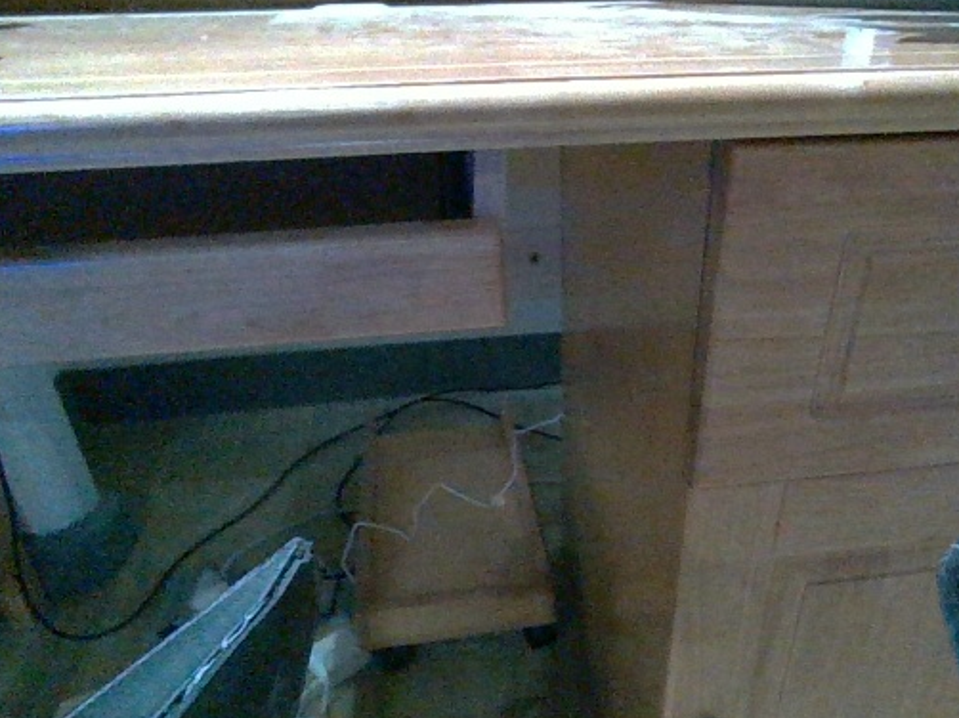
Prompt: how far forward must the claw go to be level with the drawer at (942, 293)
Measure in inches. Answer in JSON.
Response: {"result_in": 11.5}

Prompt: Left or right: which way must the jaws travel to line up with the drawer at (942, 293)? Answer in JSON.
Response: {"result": "right"}

